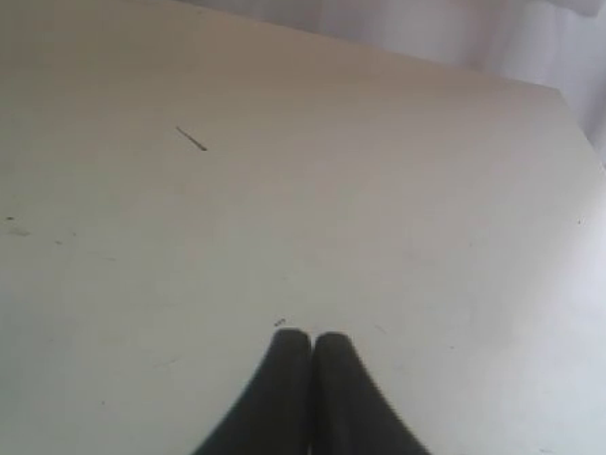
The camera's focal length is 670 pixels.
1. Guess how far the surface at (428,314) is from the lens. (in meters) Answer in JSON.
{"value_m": 0.375}
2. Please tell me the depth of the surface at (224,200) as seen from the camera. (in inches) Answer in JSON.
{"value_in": 16.9}
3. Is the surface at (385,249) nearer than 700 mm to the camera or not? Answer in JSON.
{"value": true}
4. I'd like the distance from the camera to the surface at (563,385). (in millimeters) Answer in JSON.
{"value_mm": 349}
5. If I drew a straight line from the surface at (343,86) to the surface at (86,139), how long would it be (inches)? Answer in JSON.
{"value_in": 9.6}
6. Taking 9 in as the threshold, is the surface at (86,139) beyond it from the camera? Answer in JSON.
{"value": true}
